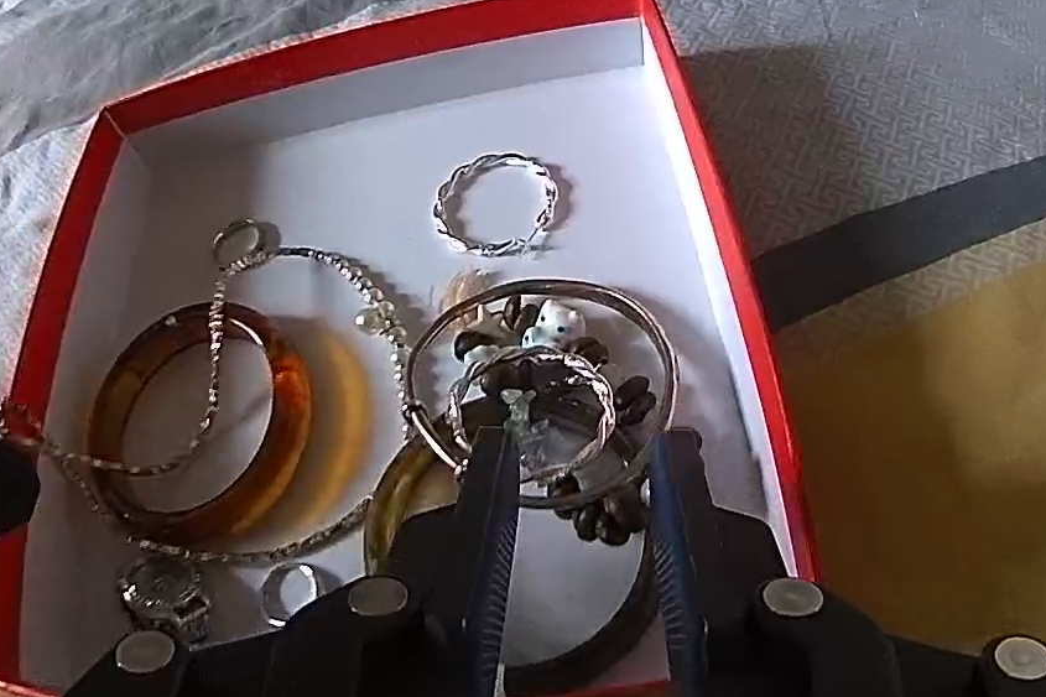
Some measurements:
the jewelry at (466, 176) ↔ the watch at (164, 594) distance (cm)	16
grip width for the jewelry at (466, 176) (cm)	4
larger camera distance the watch or the jewelry at (466, 176)	jewelry
